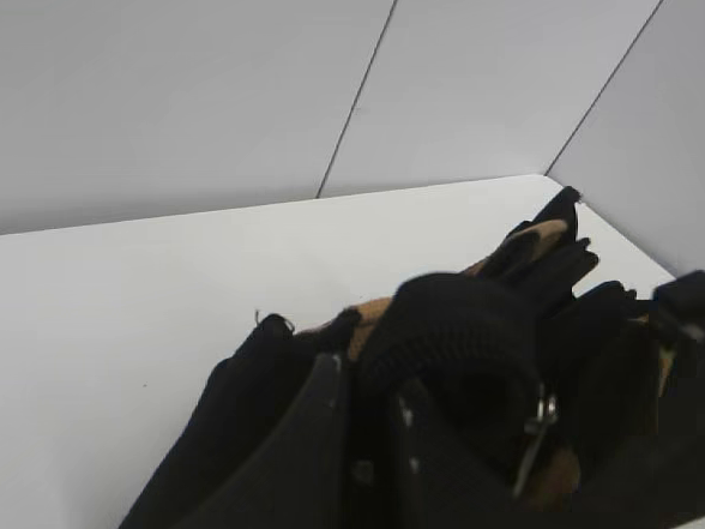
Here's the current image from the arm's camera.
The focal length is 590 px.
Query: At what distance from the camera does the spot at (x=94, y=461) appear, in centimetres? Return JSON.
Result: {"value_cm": 30.8}
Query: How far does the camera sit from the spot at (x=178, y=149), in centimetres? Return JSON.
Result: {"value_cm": 44.9}
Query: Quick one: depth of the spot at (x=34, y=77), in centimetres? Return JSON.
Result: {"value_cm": 35.2}
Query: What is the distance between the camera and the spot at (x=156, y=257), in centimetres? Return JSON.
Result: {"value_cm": 42.9}
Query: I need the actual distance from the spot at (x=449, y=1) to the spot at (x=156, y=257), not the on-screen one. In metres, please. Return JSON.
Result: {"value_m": 0.316}
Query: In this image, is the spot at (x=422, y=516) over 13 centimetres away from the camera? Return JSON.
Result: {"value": false}
